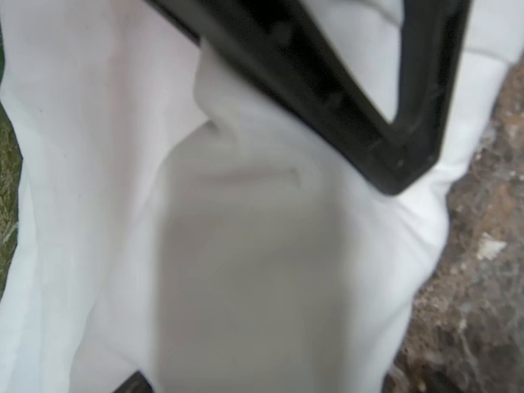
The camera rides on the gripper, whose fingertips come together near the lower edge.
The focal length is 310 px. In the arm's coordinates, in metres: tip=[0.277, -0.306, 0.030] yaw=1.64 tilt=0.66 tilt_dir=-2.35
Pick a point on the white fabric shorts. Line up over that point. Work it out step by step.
White fabric shorts: at (86, 187)
Going straight down, the gripper lands at: (314, 359)
Error right in the picture: about -0.118 m
Error up in the picture: about 0.063 m
Picture right, in the arm's axes = (cos(yaw), sin(yaw)) = (cos(1.64), sin(1.64)) = (-0.069, 0.998)
Picture up, in the arm's axes = (-sin(yaw), cos(yaw)) = (-0.998, -0.069)
Move = error right * picture right + error up * picture up = -0.118 * (-0.069, 0.998) + 0.063 * (-0.998, -0.069) = (-0.055, -0.122) m
New position = tip + move = (0.277, -0.306) + (-0.055, -0.122) = (0.222, -0.428) m
Length of the move = sqrt((-0.055)^2 + (-0.122)^2) = 0.134 m
Lined up before the move (within 0.02 m)? 0.134 >= 0.02, so no
